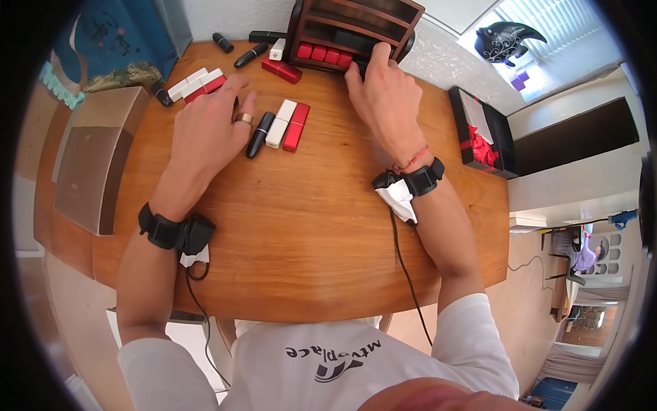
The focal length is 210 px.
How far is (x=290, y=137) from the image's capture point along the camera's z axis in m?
0.279

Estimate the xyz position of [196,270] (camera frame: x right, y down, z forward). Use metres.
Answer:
(-0.183, 0.090, 0.239)

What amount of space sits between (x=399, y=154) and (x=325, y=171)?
110 millimetres

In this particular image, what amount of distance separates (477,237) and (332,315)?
0.368 meters

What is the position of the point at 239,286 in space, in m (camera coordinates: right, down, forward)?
(-0.124, 0.111, 0.257)

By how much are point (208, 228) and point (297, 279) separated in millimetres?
139

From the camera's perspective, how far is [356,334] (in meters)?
0.282

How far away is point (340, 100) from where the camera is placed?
32.8cm

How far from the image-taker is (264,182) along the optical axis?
284 millimetres

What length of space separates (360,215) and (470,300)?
8.29 inches

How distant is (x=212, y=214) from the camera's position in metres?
0.261

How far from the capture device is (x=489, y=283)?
398 mm

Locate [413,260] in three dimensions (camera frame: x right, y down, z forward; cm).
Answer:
(14.3, 9.3, 32.8)

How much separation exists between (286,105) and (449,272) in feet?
1.177

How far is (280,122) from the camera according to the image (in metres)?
0.277

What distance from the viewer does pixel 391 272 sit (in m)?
0.321

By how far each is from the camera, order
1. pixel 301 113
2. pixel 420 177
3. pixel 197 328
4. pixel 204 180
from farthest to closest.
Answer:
pixel 197 328 → pixel 301 113 → pixel 420 177 → pixel 204 180

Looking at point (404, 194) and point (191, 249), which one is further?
point (404, 194)

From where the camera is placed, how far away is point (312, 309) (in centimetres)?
28.2

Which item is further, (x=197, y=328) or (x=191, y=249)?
(x=197, y=328)

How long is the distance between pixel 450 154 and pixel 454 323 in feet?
1.085

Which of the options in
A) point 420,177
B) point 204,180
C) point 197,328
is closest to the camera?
point 204,180
